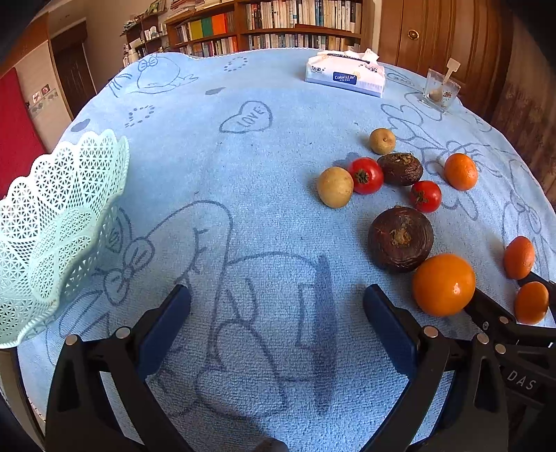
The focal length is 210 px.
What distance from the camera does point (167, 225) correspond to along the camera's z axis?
0.137 metres

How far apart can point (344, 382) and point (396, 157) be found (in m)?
0.157

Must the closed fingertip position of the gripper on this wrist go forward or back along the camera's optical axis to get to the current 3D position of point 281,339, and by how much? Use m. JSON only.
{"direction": "back", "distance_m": 0.036}

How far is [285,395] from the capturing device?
78mm

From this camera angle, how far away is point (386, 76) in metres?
0.342

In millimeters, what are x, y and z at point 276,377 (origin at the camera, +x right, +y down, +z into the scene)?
(0, 70, 84)

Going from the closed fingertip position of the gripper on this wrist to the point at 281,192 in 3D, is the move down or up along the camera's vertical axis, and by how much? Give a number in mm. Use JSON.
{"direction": "up", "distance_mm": 61}

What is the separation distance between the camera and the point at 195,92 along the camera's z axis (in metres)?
0.283

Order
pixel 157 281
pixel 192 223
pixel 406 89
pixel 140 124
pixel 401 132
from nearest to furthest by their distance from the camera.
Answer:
pixel 157 281 < pixel 192 223 < pixel 401 132 < pixel 140 124 < pixel 406 89

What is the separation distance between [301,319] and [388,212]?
0.259 ft

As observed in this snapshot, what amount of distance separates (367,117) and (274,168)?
0.507 ft

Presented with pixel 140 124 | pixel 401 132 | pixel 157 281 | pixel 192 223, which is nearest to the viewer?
pixel 157 281

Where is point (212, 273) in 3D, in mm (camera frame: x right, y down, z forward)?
(-36, 26, 117)

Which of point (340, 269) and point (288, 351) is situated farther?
point (340, 269)

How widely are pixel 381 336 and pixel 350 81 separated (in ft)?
1.099

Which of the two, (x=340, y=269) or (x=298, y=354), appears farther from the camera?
(x=340, y=269)

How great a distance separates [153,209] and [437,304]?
0.197m

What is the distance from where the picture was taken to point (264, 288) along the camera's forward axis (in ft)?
0.368

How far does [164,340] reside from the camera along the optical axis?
0.074 metres

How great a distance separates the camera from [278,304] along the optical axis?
106mm

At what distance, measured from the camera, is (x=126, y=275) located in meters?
0.113

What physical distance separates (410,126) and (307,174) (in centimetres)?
18.4

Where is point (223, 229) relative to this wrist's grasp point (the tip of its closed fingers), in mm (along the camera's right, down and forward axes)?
(-34, -34, 5)

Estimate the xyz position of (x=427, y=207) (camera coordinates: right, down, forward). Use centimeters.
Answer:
(11.4, -1.6, 13.1)

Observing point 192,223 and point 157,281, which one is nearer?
point 157,281

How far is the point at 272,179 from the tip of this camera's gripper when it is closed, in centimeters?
7.8

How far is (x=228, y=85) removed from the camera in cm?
29.0
